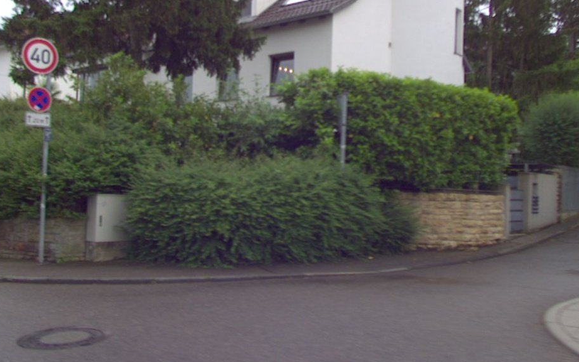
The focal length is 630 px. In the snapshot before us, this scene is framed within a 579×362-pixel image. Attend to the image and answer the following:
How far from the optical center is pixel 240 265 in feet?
34.8

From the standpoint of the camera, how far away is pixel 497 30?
34307 millimetres

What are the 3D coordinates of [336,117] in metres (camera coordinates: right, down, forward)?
(0.91, -1.21, 12.39)

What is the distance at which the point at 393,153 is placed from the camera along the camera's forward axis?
12781 mm

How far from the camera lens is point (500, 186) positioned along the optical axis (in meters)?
15.5

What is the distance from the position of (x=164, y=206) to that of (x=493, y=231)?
27.0ft

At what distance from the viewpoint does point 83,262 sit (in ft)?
36.1

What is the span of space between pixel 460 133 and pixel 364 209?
3.28 meters

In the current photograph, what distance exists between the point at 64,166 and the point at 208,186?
2.51m

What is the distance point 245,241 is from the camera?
34.2 ft

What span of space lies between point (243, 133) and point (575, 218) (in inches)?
452

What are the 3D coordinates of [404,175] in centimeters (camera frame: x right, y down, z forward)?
(234, -12, 1307)

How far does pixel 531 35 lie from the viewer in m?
36.1

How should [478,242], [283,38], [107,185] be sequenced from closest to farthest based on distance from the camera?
[107,185] < [478,242] < [283,38]

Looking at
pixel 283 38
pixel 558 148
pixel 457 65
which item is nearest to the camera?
pixel 558 148

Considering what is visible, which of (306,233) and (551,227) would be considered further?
(551,227)

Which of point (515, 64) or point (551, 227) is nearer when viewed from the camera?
point (551, 227)

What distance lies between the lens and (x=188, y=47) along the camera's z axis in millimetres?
18396

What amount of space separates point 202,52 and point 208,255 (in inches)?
267

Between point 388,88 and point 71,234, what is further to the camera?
point 388,88

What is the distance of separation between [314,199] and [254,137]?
308 centimetres

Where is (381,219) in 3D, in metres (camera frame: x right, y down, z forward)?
(1.82, 0.73, 12.63)

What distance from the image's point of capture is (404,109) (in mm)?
12624
